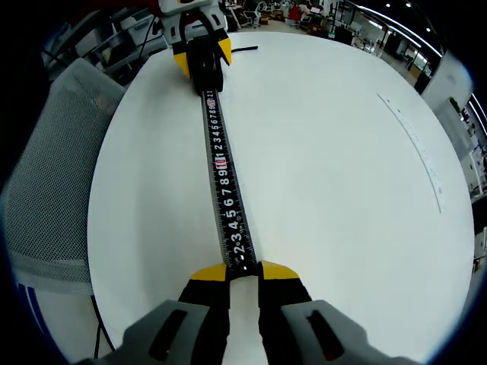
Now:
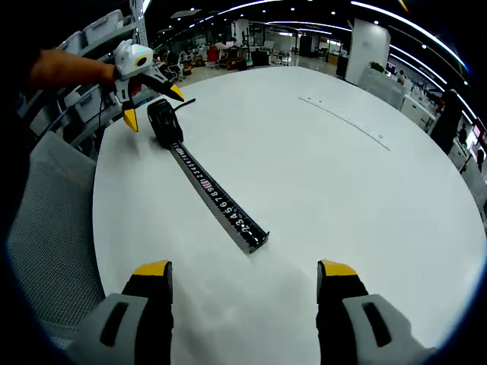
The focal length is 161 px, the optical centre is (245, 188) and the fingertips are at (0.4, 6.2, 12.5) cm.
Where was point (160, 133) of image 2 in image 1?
[198, 75]
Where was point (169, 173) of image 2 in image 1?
[191, 124]
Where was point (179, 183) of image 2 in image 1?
[196, 139]
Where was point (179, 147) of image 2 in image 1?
[213, 98]
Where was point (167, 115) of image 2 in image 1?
[206, 57]
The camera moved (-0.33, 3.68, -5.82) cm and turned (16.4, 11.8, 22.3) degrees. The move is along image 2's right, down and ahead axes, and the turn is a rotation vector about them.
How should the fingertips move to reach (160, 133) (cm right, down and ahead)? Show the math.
Match in image 1: (198, 75)
Lens distortion: too large to triangulate
Estimated depth ≈ 25.0 cm
Right of the camera ≈ -15.3 cm
Down from the camera ≈ -10.0 cm
Offset = (right, down, depth) − fingertips = (-15.3, -10.0, 25.0) − (0.4, 6.2, 12.5) = (-15.7, -16.2, 12.5) cm
Would the fingertips close on that exact spot? no
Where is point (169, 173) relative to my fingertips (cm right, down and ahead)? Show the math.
Match in image 1: (191, 124)
Lens distortion: small
Corrected for the turn = (191, 124) rotated by (-16.4, -11.8, -22.3) degrees = (142, 201)
Shift in y = 201 − 173 = 28 px
Pixels from centre = 201 − 188 = 13 px
Depth = (focal length × move down − pixels from centre × move ahead) ÷ shift = (161 × 3.68 − 13 × (-5.82)) ÷ 28 = (592.48 − (-75.66)) ÷ 28 = 668.14 ÷ 28 = 23.9 cm
Right of the camera ≈ -12.4 cm
Down from the camera ≈ -2.4 cm
Offset = (right, down, depth) − fingertips = (-12.4, -2.4, 23.9) − (0.4, 6.2, 12.5) = (-12.8, -8.6, 11.4) cm
Would the fingertips close on that exact spot? no
